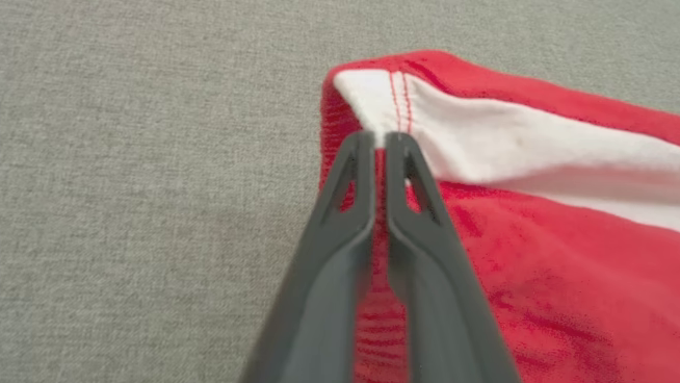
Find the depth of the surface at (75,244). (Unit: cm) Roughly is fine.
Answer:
18cm.
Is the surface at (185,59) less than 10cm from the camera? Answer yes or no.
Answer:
No.
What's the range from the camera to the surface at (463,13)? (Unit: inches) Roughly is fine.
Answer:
12in.
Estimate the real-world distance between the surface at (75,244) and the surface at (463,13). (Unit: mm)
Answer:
237mm.
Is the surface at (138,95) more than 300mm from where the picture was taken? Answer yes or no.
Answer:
No.
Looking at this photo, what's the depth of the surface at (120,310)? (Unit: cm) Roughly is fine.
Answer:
17cm.
